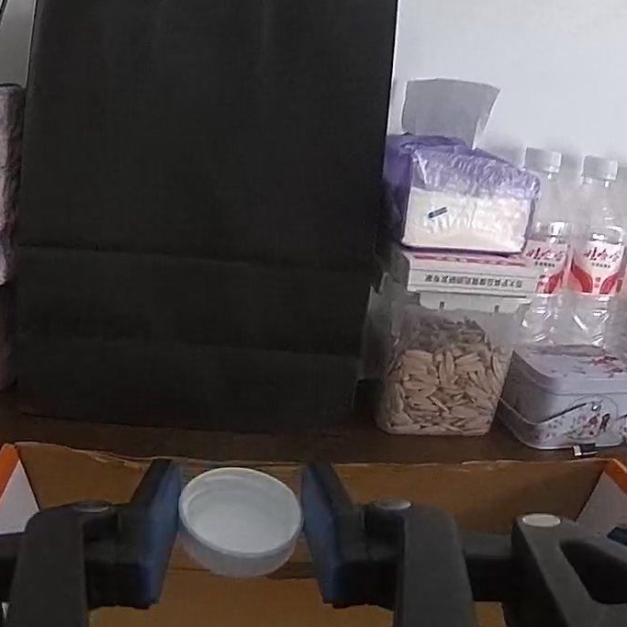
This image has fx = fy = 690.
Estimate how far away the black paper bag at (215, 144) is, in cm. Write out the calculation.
Physical span ~ 24.5 cm
Edge pixels: (25, 127), (381, 159)
Apparent span = sqrt((381 - 25)**2 + (159 - 127)**2) = 357 px
Depth = focal length * physical span / apparent span = 690 * 24.5 / 357 = 47.4 cm
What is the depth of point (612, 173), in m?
0.543
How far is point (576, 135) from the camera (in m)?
0.560
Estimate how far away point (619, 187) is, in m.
0.554
